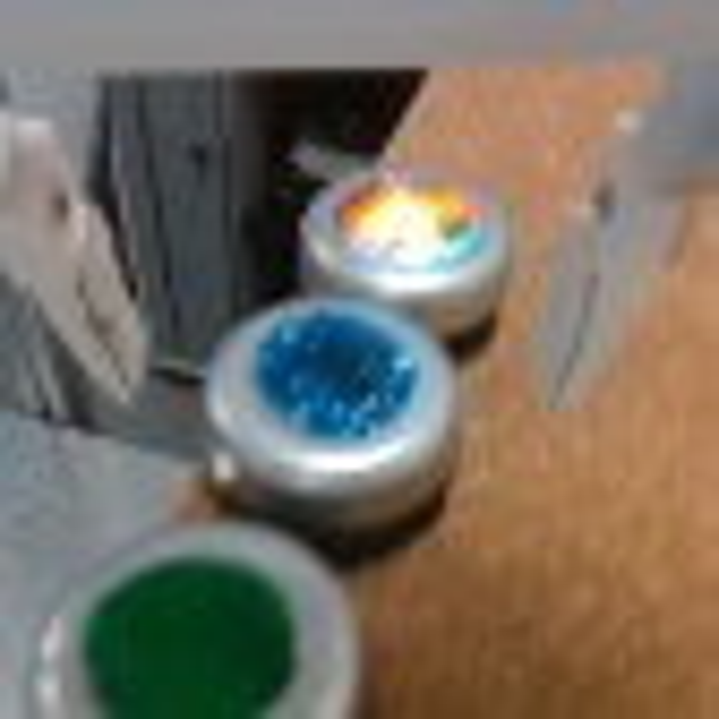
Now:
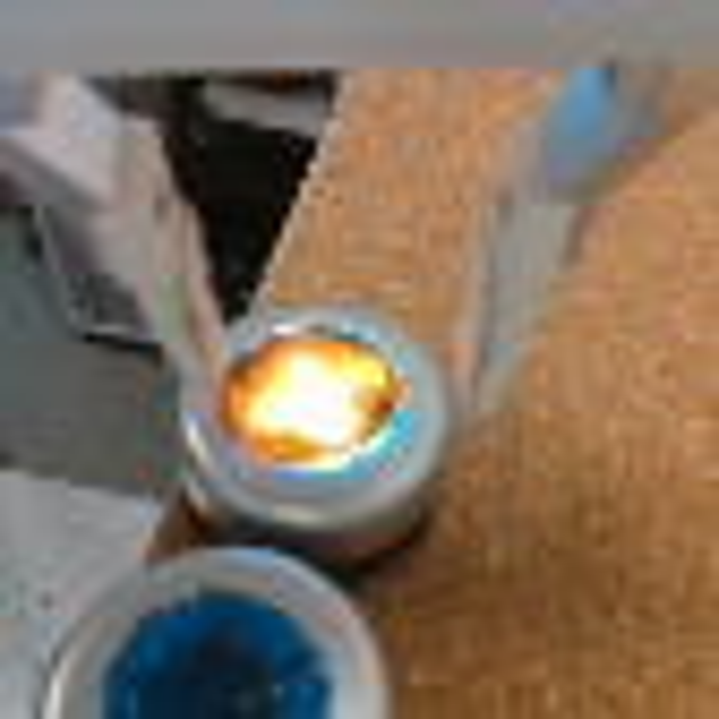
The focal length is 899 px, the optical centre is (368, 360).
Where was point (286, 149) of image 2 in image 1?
hidden
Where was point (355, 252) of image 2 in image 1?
[441, 168]
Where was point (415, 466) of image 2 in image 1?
[483, 270]
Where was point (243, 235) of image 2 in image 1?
hidden
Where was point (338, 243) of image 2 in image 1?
[428, 162]
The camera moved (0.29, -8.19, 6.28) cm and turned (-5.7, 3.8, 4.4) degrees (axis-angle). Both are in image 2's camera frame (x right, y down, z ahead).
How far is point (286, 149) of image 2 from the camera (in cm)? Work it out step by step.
Match in image 1: hidden, so can't triangulate
Depth ≈ 170.8 cm
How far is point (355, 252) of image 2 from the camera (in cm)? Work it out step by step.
Match in image 1: (441, 168)
Lens distortion: small
Without the rotation = (441, 168) rotated by (5.7, -3.8, -4.4) degrees = (364, 70)
Disparity in y = 70 - 252 = -182 px
Pixels from centre = 70 - 360 = -290 px
Depth = (focal length * move down - pixels from centre * move ahead) / disparity = (899 * (-8.19) - (-290) * 6.28) / (-182) = (-7362.81 - (-1821.2)) / (-182) = -5541.61 / (-182) = 30.4 cm
